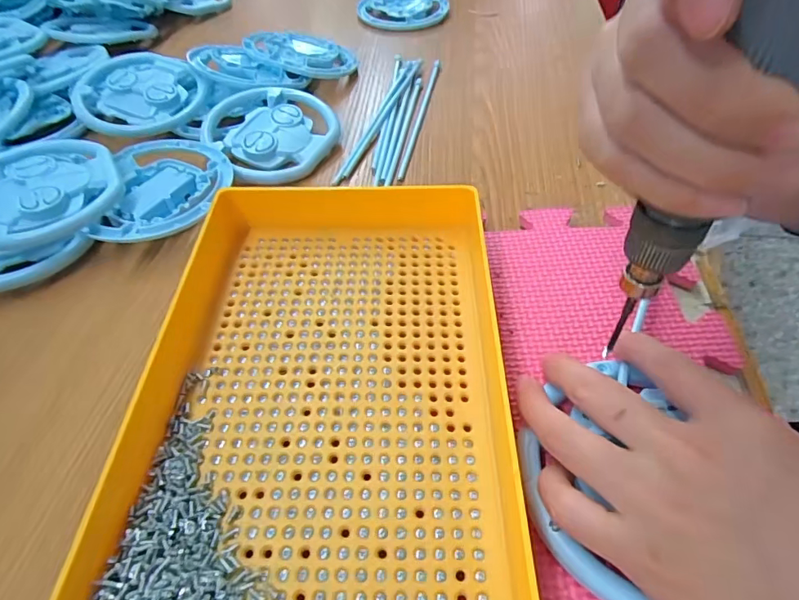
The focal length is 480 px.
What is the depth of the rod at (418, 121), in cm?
40.9
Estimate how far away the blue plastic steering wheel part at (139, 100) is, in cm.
39.9
